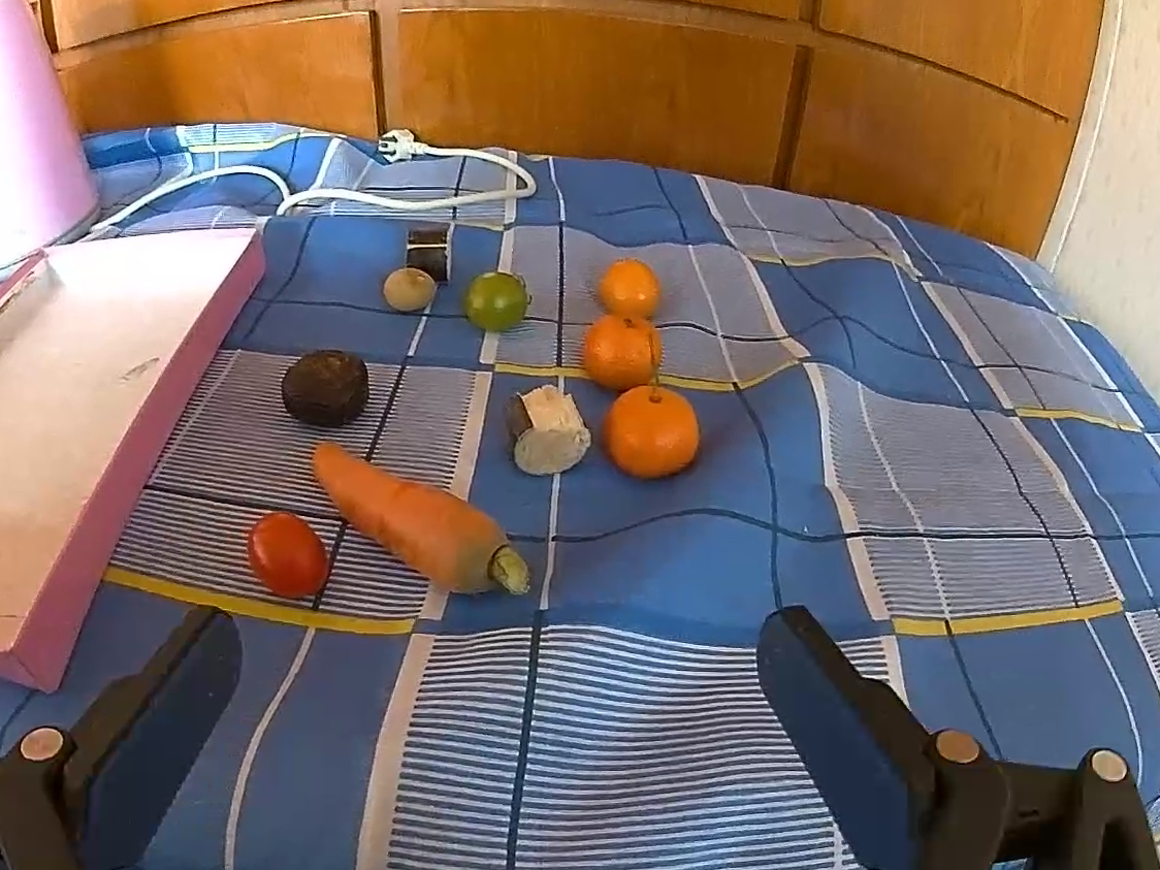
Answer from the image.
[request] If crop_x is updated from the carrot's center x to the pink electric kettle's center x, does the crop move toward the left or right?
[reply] left
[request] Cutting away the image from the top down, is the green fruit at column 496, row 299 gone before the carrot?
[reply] yes
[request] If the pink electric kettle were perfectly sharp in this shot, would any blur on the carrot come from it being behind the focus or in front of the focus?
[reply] in front of the focus
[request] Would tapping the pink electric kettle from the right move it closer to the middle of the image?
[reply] no
